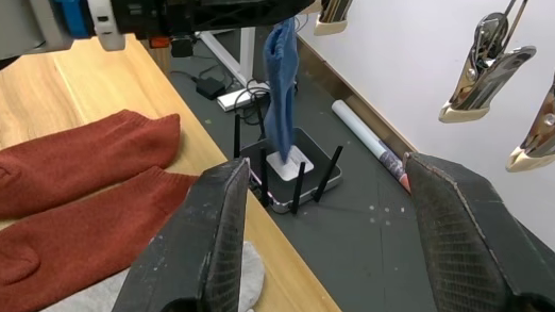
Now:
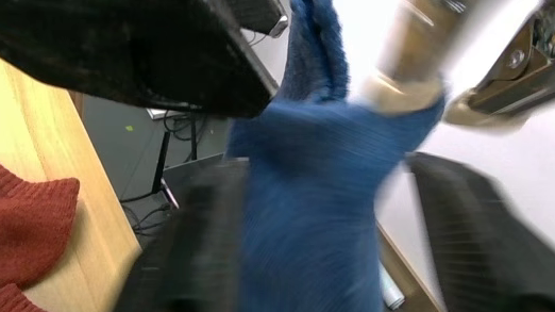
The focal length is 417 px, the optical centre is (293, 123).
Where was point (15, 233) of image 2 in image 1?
[151, 143]
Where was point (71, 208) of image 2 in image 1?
[177, 128]
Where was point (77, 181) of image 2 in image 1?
[178, 115]
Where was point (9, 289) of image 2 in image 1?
[154, 167]
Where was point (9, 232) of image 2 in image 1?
[148, 142]
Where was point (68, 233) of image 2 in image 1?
[178, 141]
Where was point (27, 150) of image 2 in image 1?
[147, 106]
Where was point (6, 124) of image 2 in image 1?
[133, 94]
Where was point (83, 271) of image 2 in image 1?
[189, 160]
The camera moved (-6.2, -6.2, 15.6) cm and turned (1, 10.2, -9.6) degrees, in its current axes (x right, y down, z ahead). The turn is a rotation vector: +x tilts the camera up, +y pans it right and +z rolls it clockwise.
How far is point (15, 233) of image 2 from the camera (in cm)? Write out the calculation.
In image 1: (151, 143)
Lens distortion: small
Corrected for the turn = (151, 143) rotated by (-1, -10.2, 9.6) degrees = (60, 120)
Parallax in y = 120 - 233 = -113 px
Pixels from centre = 120 - 123 = -3 px
Depth = (focal length * move down - pixels from centre * move ahead) / parallax = (417 * (-6.2) - (-3) * 15.6) / (-113) = (-2585.4 - (-46.8)) / (-113) = -2538.6 / (-113) = 22.5 cm
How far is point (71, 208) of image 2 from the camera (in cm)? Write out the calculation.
In image 1: (177, 128)
Lens distortion: small
Corrected for the turn = (177, 128) rotated by (-1, -10.2, 9.6) degrees = (93, 109)
Parallax in y = 109 - 208 = -99 px
Pixels from centre = 109 - 123 = -14 px
Depth = (focal length * move down - pixels from centre * move ahead) / parallax = (417 * (-6.2) - (-14) * 15.6) / (-99) = (-2585.4 - (-218.4)) / (-99) = -2367 / (-99) = 23.9 cm
